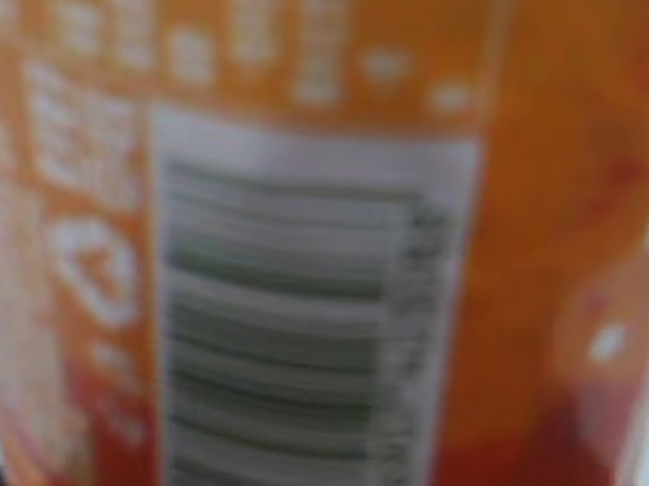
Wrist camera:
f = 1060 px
depth from camera for the surface at x=189, y=437
(Unit: cm) Return JSON.
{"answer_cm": 6.1}
The surface at x=571, y=3 is how far from the camera in cm? Return JSON.
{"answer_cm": 4.8}
In three-dimensional space, how far apart are the surface at x=44, y=445 and the surface at x=189, y=437 in cm? Return JSON.
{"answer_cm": 1.7}
Depth order question: does the surface at x=44, y=445 come after the surface at x=545, y=168 going away from the camera? Return JSON.
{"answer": true}
The surface at x=500, y=131 — depth in cm? Return JSON.
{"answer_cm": 5.0}
please estimate depth for the surface at x=545, y=393
(Unit: cm) Return JSON.
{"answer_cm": 6.3}
